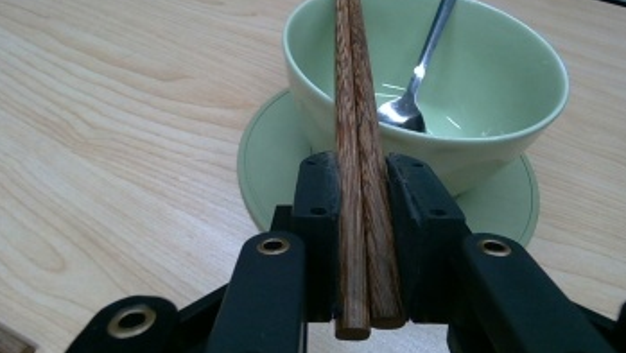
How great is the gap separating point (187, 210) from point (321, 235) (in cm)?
12.8

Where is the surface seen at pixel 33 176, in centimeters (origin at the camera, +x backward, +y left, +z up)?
(-19.7, 13.8, 0.0)

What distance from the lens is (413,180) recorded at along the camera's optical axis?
8.8cm

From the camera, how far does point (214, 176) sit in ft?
0.664

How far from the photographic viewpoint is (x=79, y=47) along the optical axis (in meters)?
0.275

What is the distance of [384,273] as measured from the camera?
80 millimetres

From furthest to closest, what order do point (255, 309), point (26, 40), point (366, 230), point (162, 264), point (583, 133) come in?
point (26, 40) > point (583, 133) > point (162, 264) > point (366, 230) > point (255, 309)

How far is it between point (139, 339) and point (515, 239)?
173mm

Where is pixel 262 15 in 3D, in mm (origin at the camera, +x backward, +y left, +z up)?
(-321, 41, 133)

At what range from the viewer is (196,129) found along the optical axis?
22.5 centimetres

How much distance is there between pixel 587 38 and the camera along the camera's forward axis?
0.327m

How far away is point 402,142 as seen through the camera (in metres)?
0.117

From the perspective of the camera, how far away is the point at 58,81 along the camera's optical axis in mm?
249

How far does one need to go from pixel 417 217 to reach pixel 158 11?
1.024ft

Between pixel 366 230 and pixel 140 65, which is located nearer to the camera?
pixel 366 230

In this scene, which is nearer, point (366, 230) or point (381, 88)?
point (366, 230)

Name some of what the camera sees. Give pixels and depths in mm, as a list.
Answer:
- metal spoon (420,58): 201 mm
- held chopsticks (357,138): 110 mm
- matching saucer (264,162): 206 mm
- bowl (451,85): 220 mm

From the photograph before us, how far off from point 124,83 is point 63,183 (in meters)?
0.084
